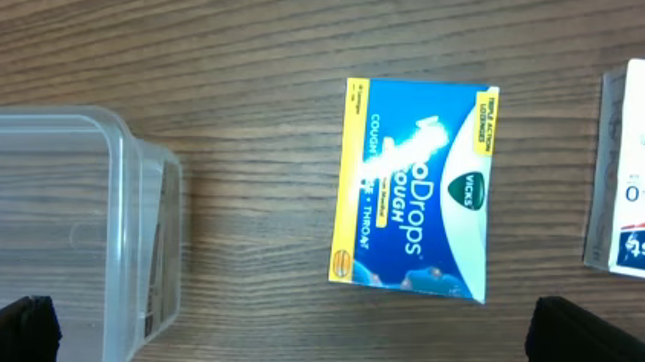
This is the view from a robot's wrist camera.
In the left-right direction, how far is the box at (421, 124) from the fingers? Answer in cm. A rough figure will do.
7 centimetres to the right
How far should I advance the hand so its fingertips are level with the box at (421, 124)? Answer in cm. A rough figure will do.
about 17 centimetres
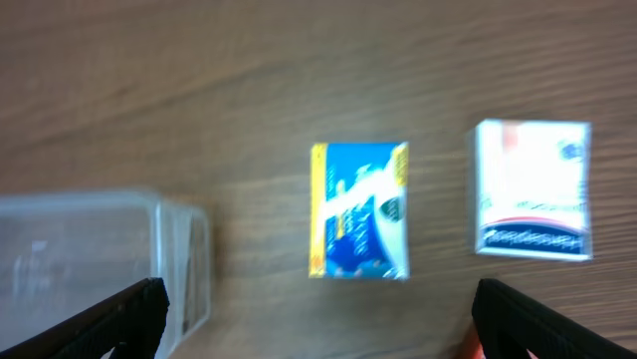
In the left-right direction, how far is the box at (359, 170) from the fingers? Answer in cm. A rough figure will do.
4 centimetres to the right
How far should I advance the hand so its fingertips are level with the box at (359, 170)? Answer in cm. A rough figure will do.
about 18 centimetres
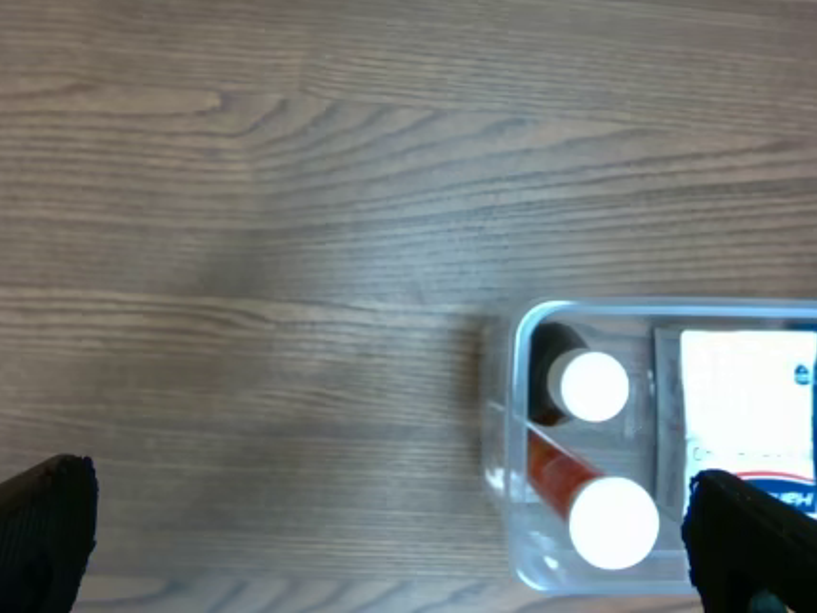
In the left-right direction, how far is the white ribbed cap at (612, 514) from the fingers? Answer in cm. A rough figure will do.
8 centimetres to the right
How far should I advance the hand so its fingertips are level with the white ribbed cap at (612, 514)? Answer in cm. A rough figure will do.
about 10 centimetres
